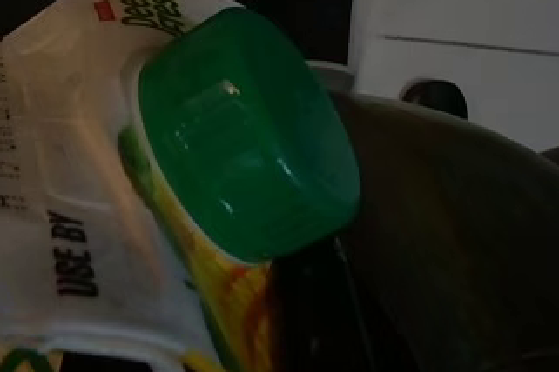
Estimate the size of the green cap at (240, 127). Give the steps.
Physical size: about 2.6 cm
Opposite edges: (185, 33), (308, 243)
Apparent size = sqrt((308 - 185)^2 + (243 - 33)^2) = 243 px
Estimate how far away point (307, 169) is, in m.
0.068
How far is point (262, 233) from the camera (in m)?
0.071
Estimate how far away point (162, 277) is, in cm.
6.7
